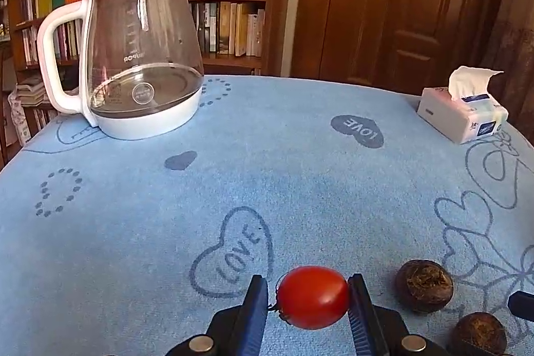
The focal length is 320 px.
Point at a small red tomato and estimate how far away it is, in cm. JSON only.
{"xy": [311, 296], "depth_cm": 11.0}
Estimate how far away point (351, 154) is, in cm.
33.9
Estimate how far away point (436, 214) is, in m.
0.282
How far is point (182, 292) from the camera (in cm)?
19.3
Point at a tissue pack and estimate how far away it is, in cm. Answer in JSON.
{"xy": [459, 110], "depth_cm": 38.2}
